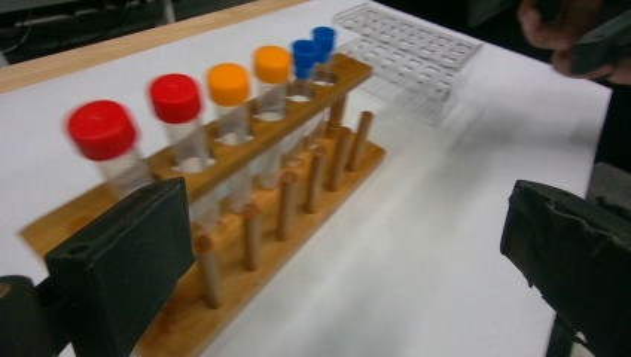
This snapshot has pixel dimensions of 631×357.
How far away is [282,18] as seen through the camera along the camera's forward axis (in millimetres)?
532

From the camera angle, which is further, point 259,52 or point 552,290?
point 259,52

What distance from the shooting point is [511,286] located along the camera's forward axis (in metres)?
0.23

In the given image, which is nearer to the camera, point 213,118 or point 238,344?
point 238,344

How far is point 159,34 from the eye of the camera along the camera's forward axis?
19.21 inches

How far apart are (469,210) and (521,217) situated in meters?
0.22

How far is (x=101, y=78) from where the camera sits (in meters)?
0.36

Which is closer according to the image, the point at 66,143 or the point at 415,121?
the point at 66,143

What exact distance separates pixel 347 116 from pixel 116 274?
1.049 ft

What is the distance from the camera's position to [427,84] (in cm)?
33.8

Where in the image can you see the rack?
[350, 174]

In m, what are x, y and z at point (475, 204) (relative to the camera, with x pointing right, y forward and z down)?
(0.142, 0.285, 0.023)

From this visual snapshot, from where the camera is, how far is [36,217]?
0.23 m

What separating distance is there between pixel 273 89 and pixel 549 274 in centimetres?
14.8

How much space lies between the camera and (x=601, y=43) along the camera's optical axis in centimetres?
18.5

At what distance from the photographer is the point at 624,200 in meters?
1.21

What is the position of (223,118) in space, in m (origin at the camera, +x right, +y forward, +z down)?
(-0.046, 0.162, -0.030)

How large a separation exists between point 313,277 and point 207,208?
0.09 metres
